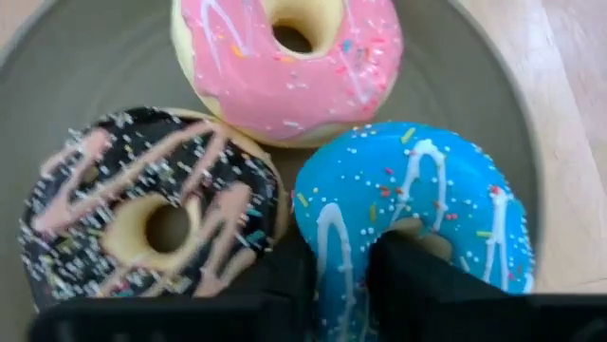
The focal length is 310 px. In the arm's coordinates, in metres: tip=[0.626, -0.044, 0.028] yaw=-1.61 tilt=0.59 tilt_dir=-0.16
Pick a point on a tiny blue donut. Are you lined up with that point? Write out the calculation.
Tiny blue donut: pixel (399, 170)
Spot straight below the gripper: (334, 227)
Offset right in the picture ≈ 0.011 m
Offset up in the picture ≈ 0.011 m
Picture right, in the arm's axes = (cos(yaw), sin(yaw)) = (cos(-1.61), sin(-1.61)) = (-0.039, -0.999)
Picture up, in the arm's axes = (-sin(yaw), cos(yaw)) = (0.999, -0.039)
Move = offset right * picture right + offset up * picture up = 0.011 * (-0.039, -0.999) + 0.011 * (0.999, -0.039) = (0.011, -0.011) m
Target = tip + move = (0.626, -0.044) + (0.011, -0.011) = (0.637, -0.055) m
Distance to move = sqrt(0.011^2 + (-0.011)^2) = 0.016 m
Lined up (within 0.02 m)? 0.016 < 0.02, so yes
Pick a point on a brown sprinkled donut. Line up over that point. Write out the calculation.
Brown sprinkled donut: pixel (155, 158)
Spot straight below the gripper: (334, 227)
Offset right in the picture ≈ -0.055 m
Offset up in the picture ≈ 0.017 m
Picture right, in the arm's axes = (cos(yaw), sin(yaw)) = (cos(-1.61), sin(-1.61)) = (-0.039, -0.999)
Picture up, in the arm's axes = (-sin(yaw), cos(yaw)) = (0.999, -0.039)
Move = offset right * picture right + offset up * picture up = -0.055 * (-0.039, -0.999) + 0.017 * (0.999, -0.039) = (0.019, 0.054) m
Target = tip + move = (0.626, -0.044) + (0.019, 0.054) = (0.645, 0.010) m
Distance to move = sqrt(0.019^2 + 0.054^2) = 0.057 m
Lined up before the move (within 0.02 m)? 0.057 >= 0.02, so no
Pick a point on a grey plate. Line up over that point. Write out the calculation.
Grey plate: pixel (89, 66)
Spot straight below the gripper: (334, 227)
Offset right in the picture ≈ -0.088 m
Offset up in the picture ≈ 0.056 m
Picture right, in the arm's axes = (cos(yaw), sin(yaw)) = (cos(-1.61), sin(-1.61)) = (-0.039, -0.999)
Picture up, in the arm's axes = (-sin(yaw), cos(yaw)) = (0.999, -0.039)
Move = offset right * picture right + offset up * picture up = -0.088 * (-0.039, -0.999) + 0.056 * (0.999, -0.039) = (0.059, 0.086) m
Target = tip + move = (0.626, -0.044) + (0.059, 0.086) = (0.685, 0.042) m
Distance to move = sqrt(0.059^2 + 0.086^2) = 0.104 m
Lined up before the move (within 0.02 m)? 0.104 >= 0.02, so no
